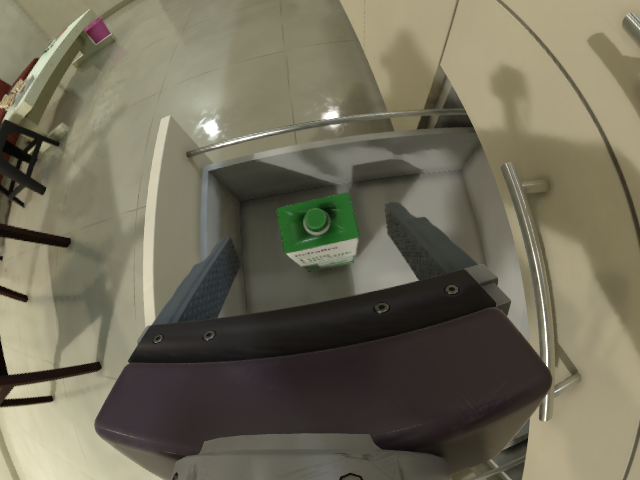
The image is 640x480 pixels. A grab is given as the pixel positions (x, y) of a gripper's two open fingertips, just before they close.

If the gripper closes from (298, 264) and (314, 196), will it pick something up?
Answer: Yes

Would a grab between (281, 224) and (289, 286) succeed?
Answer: No

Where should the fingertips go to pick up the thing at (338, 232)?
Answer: [[312, 196], [325, 258]]

